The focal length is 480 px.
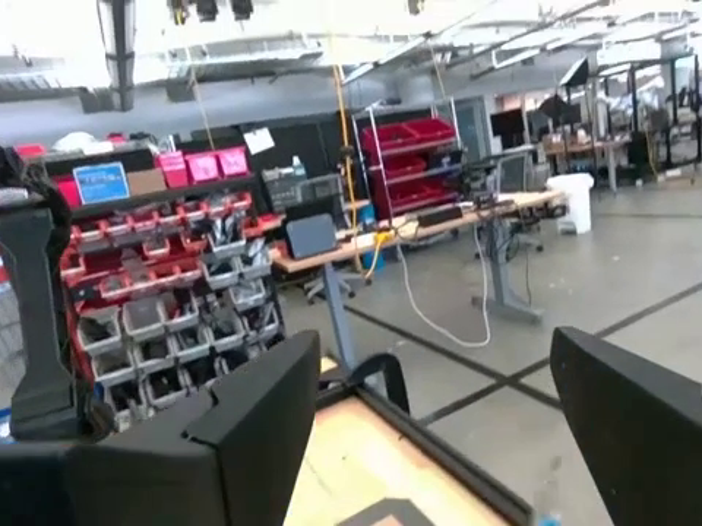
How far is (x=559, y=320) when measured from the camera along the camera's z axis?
2.915 metres

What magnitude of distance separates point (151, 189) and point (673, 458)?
2310 millimetres

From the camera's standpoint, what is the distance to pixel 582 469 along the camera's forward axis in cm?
160.1

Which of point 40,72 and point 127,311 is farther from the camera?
point 40,72

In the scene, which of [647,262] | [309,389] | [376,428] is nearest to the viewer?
[309,389]

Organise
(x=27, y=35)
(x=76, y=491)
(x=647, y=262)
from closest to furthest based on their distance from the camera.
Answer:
(x=76, y=491) < (x=647, y=262) < (x=27, y=35)

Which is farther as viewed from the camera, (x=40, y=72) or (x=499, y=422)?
(x=40, y=72)

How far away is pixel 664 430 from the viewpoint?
65 mm

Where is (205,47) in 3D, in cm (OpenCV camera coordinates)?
(-143.6, -214.7, 480.7)

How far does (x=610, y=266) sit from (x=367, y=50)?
340.3 centimetres

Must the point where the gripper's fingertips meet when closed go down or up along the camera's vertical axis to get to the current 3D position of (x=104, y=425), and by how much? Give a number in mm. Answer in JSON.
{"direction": "down", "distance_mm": 184}

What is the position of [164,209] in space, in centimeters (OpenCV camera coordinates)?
(-83.9, -24.2, 220.8)

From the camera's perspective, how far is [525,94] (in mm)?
5563

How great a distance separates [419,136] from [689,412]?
5827mm

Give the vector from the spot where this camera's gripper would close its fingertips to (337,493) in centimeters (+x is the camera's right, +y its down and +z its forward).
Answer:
(-3.4, 23.9, 42.0)

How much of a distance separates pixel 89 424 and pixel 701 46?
6697 mm

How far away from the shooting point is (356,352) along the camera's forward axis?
314.4 cm

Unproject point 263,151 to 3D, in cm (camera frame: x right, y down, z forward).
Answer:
(-92.6, -120.7, 518.5)

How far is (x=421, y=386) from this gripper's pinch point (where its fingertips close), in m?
2.505

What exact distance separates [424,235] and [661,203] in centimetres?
428.9

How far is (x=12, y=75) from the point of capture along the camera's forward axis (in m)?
4.373

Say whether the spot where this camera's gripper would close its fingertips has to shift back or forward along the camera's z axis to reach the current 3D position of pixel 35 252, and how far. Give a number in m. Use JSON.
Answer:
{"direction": "forward", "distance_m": 0.519}

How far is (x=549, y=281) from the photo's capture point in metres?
3.709

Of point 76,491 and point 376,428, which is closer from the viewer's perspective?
point 76,491

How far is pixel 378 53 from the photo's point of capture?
17.105 ft

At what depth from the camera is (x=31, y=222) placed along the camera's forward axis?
0.635m

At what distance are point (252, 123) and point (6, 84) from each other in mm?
2184
